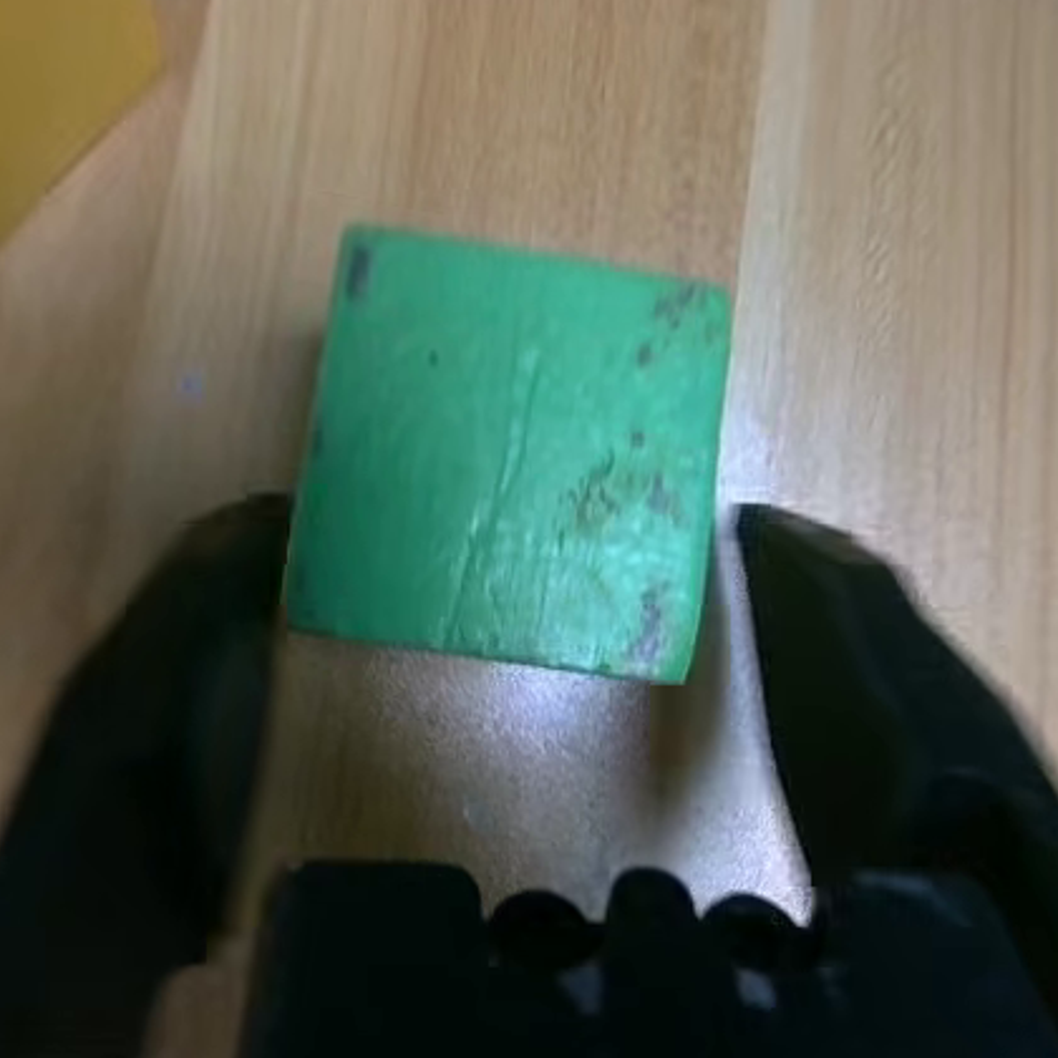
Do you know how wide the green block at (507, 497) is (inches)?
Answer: approx. 1.5 inches
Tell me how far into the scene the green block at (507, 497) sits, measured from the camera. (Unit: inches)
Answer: approx. 3.6 inches
